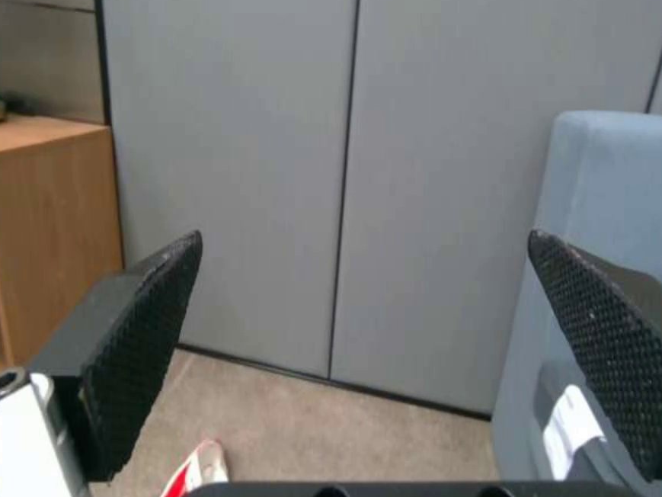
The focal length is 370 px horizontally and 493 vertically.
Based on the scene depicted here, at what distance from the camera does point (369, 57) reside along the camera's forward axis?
0.746 metres

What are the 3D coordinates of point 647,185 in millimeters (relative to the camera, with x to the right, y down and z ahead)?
(487, -73, 564)

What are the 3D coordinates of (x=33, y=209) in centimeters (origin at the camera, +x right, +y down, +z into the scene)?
(-57.5, -5.7, 70.9)

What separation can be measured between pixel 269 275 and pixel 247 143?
25.3 cm

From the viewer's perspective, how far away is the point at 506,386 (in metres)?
0.826

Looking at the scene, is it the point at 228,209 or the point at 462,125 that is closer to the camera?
the point at 462,125

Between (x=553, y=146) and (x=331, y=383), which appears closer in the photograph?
(x=553, y=146)

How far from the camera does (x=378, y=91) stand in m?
0.762

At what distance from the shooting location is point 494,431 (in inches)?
33.63

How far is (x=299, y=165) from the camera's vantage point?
0.842 meters

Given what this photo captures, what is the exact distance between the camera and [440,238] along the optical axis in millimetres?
832

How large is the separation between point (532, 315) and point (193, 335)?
85.0 centimetres

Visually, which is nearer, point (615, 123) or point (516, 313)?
point (615, 123)

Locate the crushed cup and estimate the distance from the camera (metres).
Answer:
[194, 471], 0.694 metres

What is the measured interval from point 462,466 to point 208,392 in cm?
62.4

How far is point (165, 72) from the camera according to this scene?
0.835m

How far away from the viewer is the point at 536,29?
0.678 m

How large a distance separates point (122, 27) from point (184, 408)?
674 millimetres
